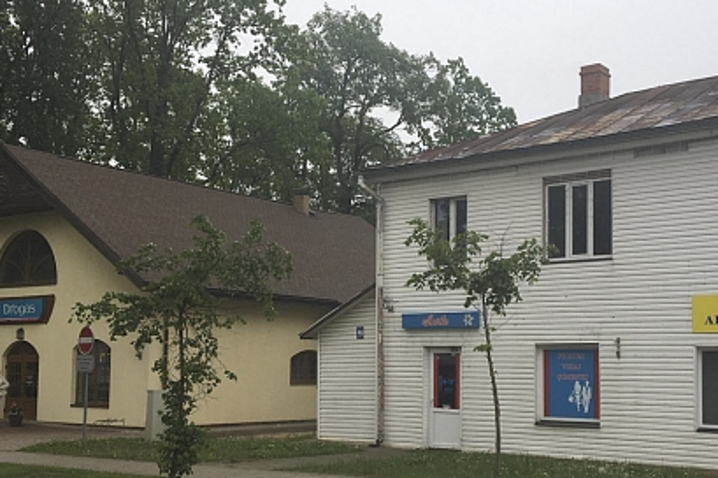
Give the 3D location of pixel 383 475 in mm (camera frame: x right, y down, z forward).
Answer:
(392, 3765, 15529)

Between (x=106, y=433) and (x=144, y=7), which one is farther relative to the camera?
(x=144, y=7)

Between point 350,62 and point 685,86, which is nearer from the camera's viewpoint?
point 685,86

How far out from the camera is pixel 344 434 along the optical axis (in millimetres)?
21573

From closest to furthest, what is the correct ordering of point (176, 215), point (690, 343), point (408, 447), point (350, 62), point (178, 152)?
point (690, 343) < point (408, 447) < point (176, 215) < point (178, 152) < point (350, 62)

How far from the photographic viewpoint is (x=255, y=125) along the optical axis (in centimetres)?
4350

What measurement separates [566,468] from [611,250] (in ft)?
14.1

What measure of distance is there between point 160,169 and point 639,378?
29.4 metres

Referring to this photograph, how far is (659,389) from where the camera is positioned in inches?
680

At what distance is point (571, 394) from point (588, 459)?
1.32m

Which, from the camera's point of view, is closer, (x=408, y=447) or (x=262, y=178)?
(x=408, y=447)

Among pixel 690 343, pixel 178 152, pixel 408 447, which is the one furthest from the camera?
pixel 178 152

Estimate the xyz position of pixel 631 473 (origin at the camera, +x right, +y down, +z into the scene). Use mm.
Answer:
(4367, 3759, 15634)

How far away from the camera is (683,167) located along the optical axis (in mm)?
17589

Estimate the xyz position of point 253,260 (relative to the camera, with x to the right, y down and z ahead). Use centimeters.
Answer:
(-152, 32, 1425)

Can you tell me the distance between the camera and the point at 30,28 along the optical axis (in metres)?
40.2

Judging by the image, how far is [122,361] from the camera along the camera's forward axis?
26076 millimetres

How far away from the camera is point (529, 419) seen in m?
18.8

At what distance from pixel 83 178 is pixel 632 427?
18114mm

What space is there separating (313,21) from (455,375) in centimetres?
3691

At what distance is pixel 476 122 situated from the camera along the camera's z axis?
52220 mm

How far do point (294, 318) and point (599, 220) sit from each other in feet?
43.0

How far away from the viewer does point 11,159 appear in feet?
91.2
